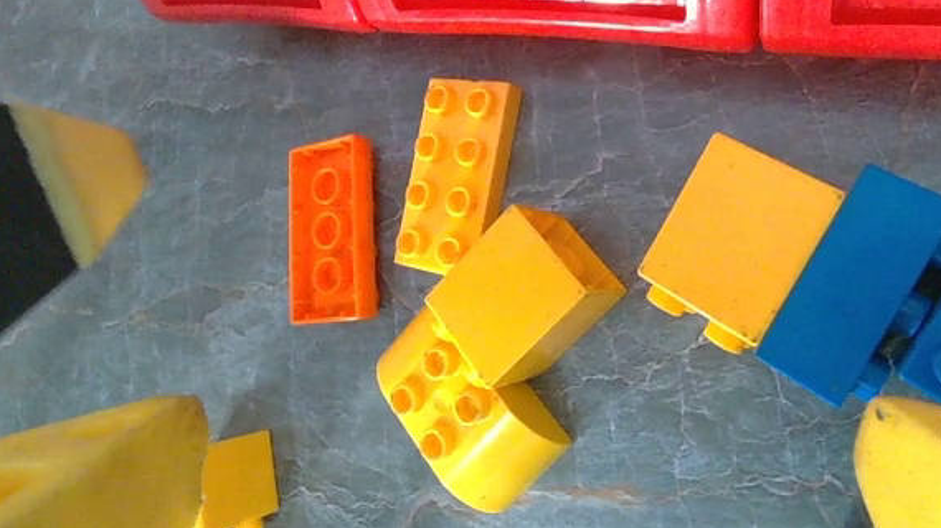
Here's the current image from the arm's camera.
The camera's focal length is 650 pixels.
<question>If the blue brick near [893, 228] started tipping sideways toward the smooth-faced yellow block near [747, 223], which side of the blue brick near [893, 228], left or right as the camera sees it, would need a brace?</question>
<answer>left</answer>
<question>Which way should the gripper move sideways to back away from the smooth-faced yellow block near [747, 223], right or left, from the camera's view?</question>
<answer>left</answer>
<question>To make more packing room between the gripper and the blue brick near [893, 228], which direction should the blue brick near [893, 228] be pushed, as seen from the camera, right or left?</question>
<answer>right</answer>
